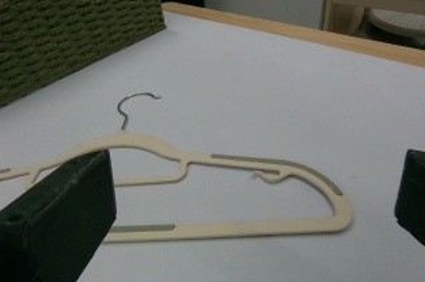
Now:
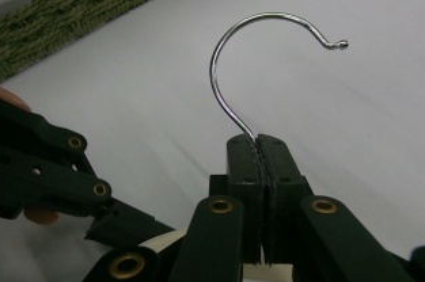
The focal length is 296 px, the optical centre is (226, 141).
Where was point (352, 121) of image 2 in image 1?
[173, 96]
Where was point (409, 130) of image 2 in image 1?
[199, 96]
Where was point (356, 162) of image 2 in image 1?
[171, 109]
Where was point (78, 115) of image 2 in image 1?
[39, 114]
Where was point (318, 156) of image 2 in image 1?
[153, 110]
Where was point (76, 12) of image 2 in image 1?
[42, 72]
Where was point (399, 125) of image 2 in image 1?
[195, 94]
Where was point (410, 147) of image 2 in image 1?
[198, 101]
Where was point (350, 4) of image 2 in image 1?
[186, 56]
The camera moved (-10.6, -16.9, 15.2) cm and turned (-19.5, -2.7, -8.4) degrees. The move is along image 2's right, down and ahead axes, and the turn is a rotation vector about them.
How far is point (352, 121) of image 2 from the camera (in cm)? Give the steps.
Match in image 1: (173, 96)
Lens distortion: small
Corrected for the turn = (173, 96) rotated by (19.5, 2.7, 8.4) degrees = (198, -24)
Shift in x = 198 − 352 = -154 px
Pixels from centre = 198 − 226 = -28 px
Depth = (focal length × move right − pixels from centre × move ahead) / shift = (296 × (-10.6) − (-28) × 15.2) / (-154) = (-3137.6 − (-425.6)) / (-154) = -2712 / (-154) = 17.6 cm
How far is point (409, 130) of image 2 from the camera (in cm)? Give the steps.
Match in image 1: (199, 96)
Lens distortion: small
Corrected for the turn = (199, 96) rotated by (19.5, 2.7, 8.4) degrees = (226, -20)
Shift in x = 226 − 409 = -183 px
Pixels from centre = 226 − 226 = 0 px
Depth = (focal length × move right − pixels from centre × move ahead) / shift = (296 × (-10.6) − 0 × 15.2) / (-183) = (-3137.6 − 0) / (-183) = -3137.6 / (-183) = 17.1 cm
